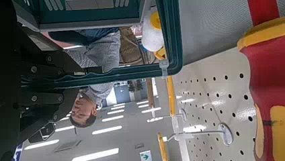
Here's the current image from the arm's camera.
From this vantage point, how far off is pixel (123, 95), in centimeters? 491.5
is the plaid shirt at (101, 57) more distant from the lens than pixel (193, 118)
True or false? True.
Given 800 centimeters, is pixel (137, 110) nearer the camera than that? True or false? True.
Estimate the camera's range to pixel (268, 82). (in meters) 0.062
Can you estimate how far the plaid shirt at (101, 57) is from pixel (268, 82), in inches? 46.9
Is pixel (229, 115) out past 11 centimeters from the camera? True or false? True.
